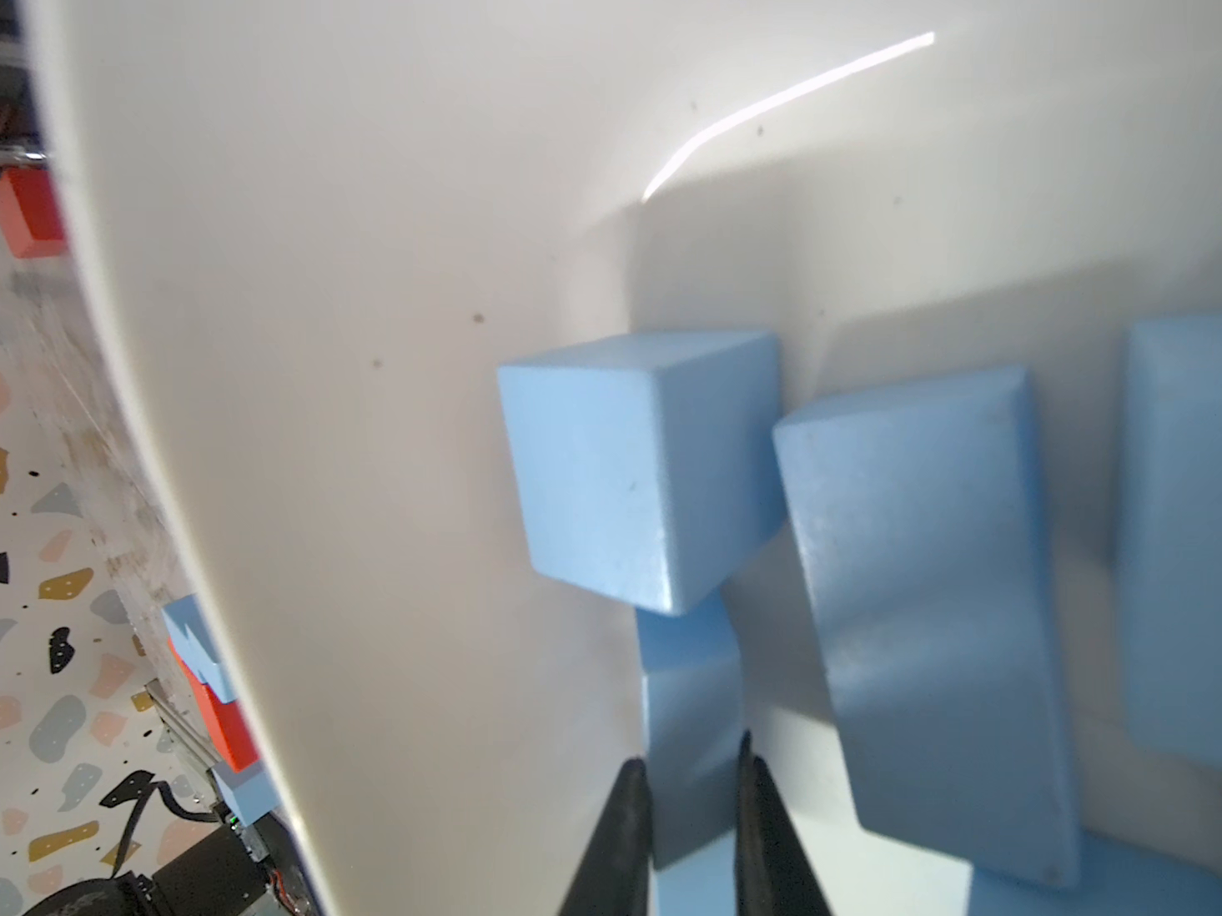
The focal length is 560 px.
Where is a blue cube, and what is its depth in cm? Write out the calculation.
Location: (909, 465)
Endpoints: (820, 652), (1052, 624)
Size in the image = √((1052 - 820)² + (652 - 624)²) = 234 px
Real size ≈ 2.8 cm
Depth = focal length × real size / size in the image = 560 × 2.8 / 234 = 6.7 cm
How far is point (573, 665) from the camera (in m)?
0.106
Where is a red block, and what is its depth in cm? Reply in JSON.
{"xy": [31, 188], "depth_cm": 25.8}
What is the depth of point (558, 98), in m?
0.068
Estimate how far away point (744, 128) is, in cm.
7.3
